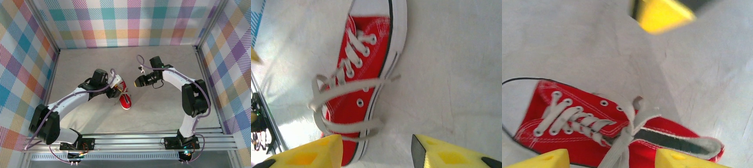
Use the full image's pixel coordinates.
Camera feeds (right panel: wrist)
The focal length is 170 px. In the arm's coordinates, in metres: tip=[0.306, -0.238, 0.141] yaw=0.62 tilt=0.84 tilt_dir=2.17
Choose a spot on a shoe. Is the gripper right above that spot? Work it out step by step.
Shoe: at (573, 136)
Going straight down, the gripper lands at: (609, 159)
Gap right in the picture ≈ -0.038 m
Gap up in the picture ≈ 0.024 m
Picture right, in the arm's axes = (cos(yaw), sin(yaw)) = (cos(0.62), sin(0.62)) = (0.814, 0.581)
Picture up, in the arm's axes = (-sin(yaw), cos(yaw)) = (-0.581, 0.814)
Move = gap right × picture right + gap up × picture up = -0.038 × (0.814, 0.581) + 0.024 × (-0.581, 0.814) = (-0.045, -0.003) m
New position = tip + move = (0.306, -0.238) + (-0.045, -0.003) = (0.261, -0.241) m
Distance to move = √((-0.045)² + (-0.003)²) = 0.045 m
Lined up (within 0.02 m)? 0.045 ≥ 0.02, so no
